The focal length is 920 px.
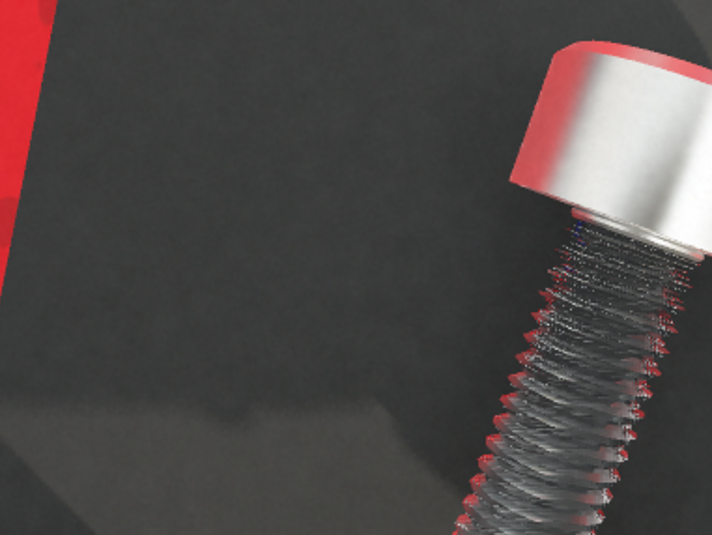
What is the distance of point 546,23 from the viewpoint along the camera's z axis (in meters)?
0.084

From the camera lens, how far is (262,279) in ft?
0.297

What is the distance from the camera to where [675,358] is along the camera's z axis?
3.30 inches

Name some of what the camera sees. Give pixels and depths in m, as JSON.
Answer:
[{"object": "bolt", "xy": [591, 354], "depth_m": 0.070}]

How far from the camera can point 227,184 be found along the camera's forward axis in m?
0.090

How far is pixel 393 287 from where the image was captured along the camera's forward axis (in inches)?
3.48

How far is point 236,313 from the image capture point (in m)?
0.091

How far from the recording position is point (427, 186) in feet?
0.285

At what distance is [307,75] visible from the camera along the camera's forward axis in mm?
88
